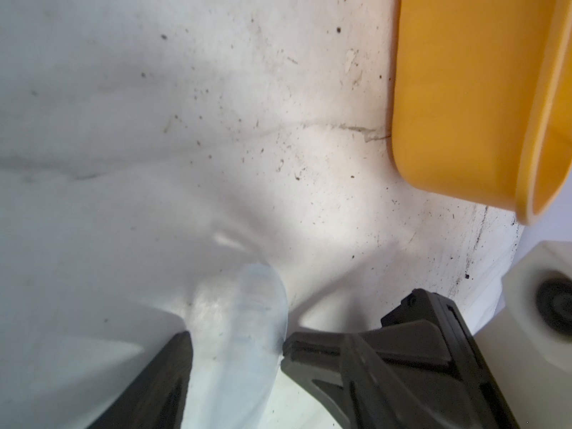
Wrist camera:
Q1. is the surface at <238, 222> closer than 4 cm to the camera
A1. No.

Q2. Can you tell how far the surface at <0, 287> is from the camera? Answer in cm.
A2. Somewhere near 5.7 cm.

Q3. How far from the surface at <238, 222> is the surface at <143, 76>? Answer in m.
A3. Roughly 0.056 m.

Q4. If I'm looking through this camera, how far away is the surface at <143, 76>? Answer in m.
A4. Depth: 0.066 m.

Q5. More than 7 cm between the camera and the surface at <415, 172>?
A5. Yes.

